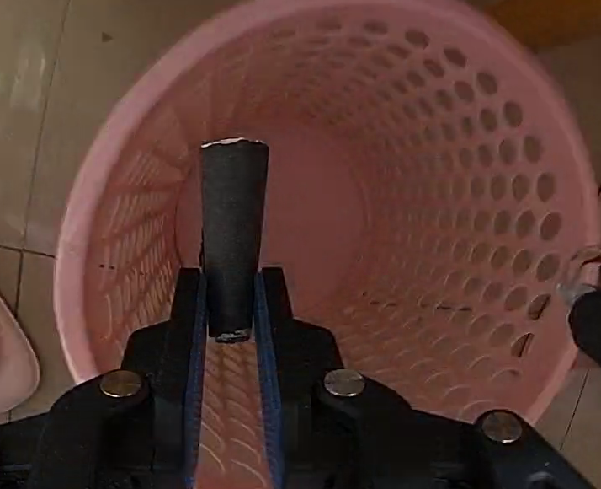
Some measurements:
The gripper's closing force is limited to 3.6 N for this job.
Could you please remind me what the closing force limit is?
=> 3.6 N
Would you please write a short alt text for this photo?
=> A black gripper holds a dark, tube-like object over a pink plastic basket on a tiled floor.
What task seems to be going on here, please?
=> The gripper seems to be putting the item it holds into a basket, or lifting it out.
Which lies at the greater depth: the dark paper roll at <233, 228> or the open basket at <523, 127>?
=> the open basket
How far are the dark paper roll at <233, 228> and the open basket at <523, 127> from each other?
=> roughly 0.174 m
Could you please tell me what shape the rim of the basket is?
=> Round
The point at <529, 349> vs the point at <367, 192>: is the first one nearer the camera?
=> yep
So how far is the point at <431, 437> from the point at <245, 404>?
=> roughly 0.230 m
